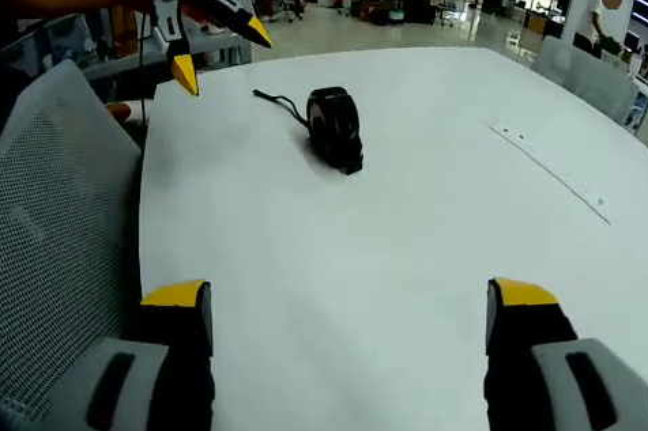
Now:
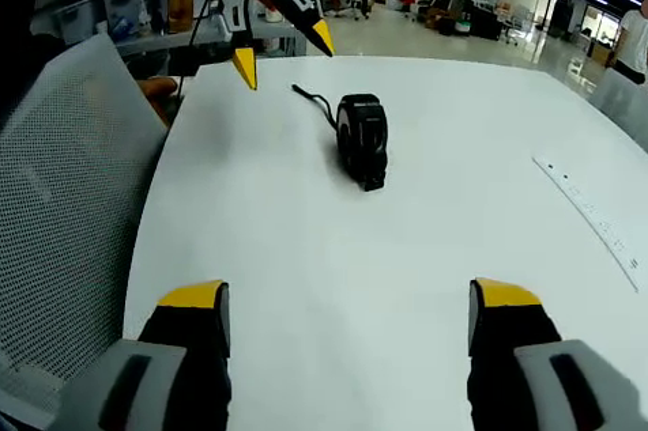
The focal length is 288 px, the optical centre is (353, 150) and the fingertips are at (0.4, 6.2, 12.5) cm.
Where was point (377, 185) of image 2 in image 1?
[357, 168]
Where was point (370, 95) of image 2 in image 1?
[338, 88]
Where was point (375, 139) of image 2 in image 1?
[349, 125]
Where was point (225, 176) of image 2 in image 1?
[210, 183]
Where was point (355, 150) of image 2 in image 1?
[332, 139]
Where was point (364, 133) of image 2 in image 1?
[338, 122]
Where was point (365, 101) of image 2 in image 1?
[334, 93]
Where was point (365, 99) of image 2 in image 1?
[334, 92]
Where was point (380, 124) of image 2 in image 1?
[352, 112]
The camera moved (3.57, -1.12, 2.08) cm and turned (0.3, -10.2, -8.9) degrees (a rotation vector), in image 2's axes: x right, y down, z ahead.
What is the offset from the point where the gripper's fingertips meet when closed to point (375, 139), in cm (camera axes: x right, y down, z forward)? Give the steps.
In image 1: (349, 125)
Lens distortion: small
Without the rotation = (349, 125) rotated by (-0.3, 10.2, 8.9) degrees = (404, 130)
Disparity in x = 404 - 375 = 29 px
Pixels from centre = 404 - 353 = 51 px
Depth = (focal length · move right - pixels from centre · move ahead) / disparity = (288 · 3.57 - 51 · 2.08) / 29 = (1028.16 - 106.08) / 29 = 922.08 / 29 = 31.8 cm
Right of the camera = (x - centre x) · depth / focal length = (375 - 353) · 31.8 / 288 = 2.4 cm
Down from the camera = (y - centre y) · depth / focal length = (139 - 150) · 31.8 / 288 = -1.2 cm
Offset = (right, down, depth) - fingertips = (2.4, -1.2, 31.8) - (0.4, 6.2, 12.5) = (2.0, -7.4, 19.3) cm
Between the fingers? no
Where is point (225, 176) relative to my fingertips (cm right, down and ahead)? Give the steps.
In image 1: (210, 183)
Lens distortion: too large to triangulate
Estimated depth ≈ 32.3 cm
Right of the camera ≈ -15.5 cm
Down from the camera ≈ 3.2 cm
Offset = (right, down, depth) - fingertips = (-15.5, 3.2, 32.3) - (0.4, 6.2, 12.5) = (-15.9, -3.0, 19.8) cm
Between the fingers? no
